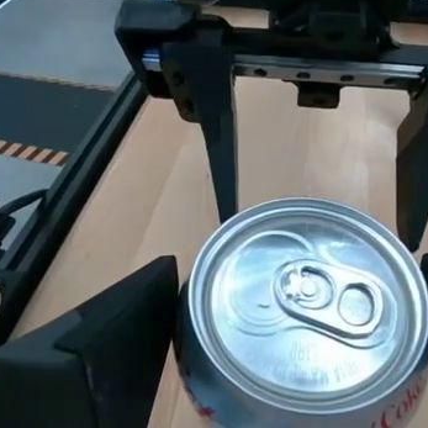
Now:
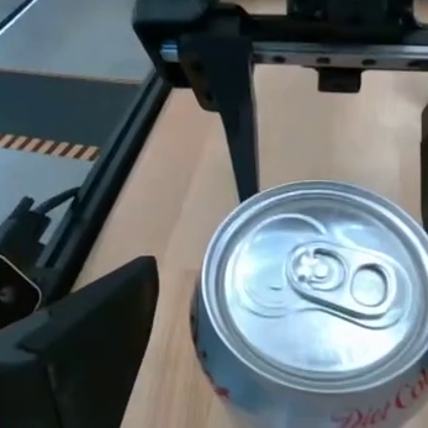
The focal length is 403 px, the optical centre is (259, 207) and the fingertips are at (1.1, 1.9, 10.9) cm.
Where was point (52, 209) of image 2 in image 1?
[17, 209]
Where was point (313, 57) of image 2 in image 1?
[294, 71]
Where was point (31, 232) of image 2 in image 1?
out of view
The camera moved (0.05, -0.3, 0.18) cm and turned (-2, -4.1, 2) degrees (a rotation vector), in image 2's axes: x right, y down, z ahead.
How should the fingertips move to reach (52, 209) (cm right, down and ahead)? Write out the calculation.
Match in image 1: (17, 209)
Lens distortion: small
Corrected for the turn = (17, 209) rotated by (2, 4.1, -2) degrees = (55, 203)
Parallax in y = 203 - 209 = -6 px, too small to triangulate
Depth by eye ~ 23.7 cm
Right of the camera = (x - centre x) * depth / focal length = (52 - 259) * 23.7 / 403 = -12.2 cm
Down from the camera = (y - centre y) * depth / focal length = (209 - 207) * 23.7 / 403 = 0.1 cm
From the fingertips = (right, down, depth) - fingertips = (-12.2, 0.1, 23.7) - (1.1, 1.9, 10.9) = (-13.3, -1.8, 12.8) cm
Between the fingers? no
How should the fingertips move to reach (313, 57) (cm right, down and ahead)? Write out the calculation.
Match in image 1: (294, 71)
Lens distortion: small
Corrected for the turn = (294, 71) rotated by (2, 4.1, -2) degrees = (319, 52)
Parallax in x = 319 - 313 = 6 px, too small to triangulate
Depth by eye ~ 17.8 cm
Right of the camera = (x - centre x) * depth / focal length = (313 - 259) * 17.8 / 403 = 2.4 cm
Down from the camera = (y - centre y) * depth / focal length = (57 - 207) * 17.8 / 403 = -6.6 cm
From the fingertips = (right, down, depth) - fingertips = (2.4, -6.6, 17.8) - (1.1, 1.9, 10.9) = (1.3, -8.5, 6.9) cm
Between the fingers? no
